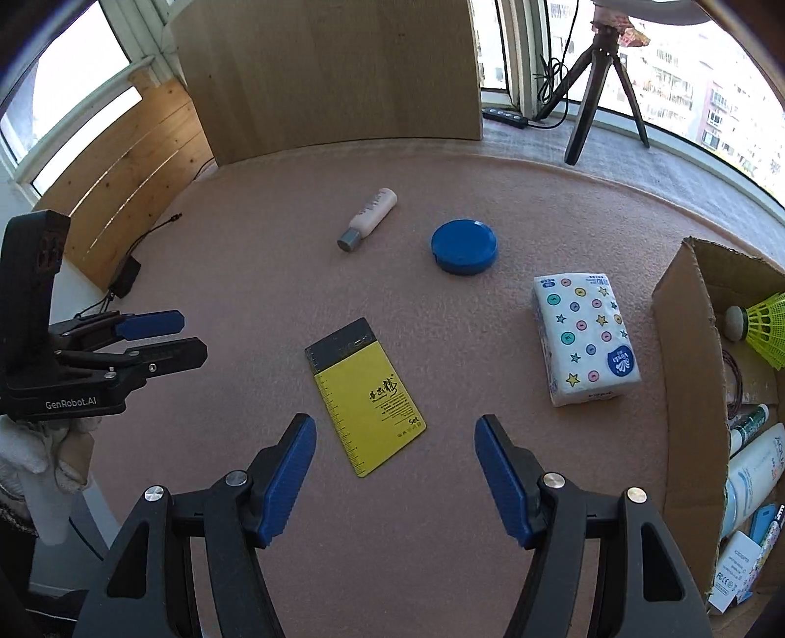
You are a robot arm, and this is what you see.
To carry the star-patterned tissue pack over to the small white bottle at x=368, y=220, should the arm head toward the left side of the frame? Yes
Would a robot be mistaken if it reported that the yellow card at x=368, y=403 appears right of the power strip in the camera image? Yes
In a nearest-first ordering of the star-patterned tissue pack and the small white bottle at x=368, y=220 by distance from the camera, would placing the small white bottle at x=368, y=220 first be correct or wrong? Wrong
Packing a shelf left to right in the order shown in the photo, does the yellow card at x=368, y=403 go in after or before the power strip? Before
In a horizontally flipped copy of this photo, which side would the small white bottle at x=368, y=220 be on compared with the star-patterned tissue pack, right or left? Right
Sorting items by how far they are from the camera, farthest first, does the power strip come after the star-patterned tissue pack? No
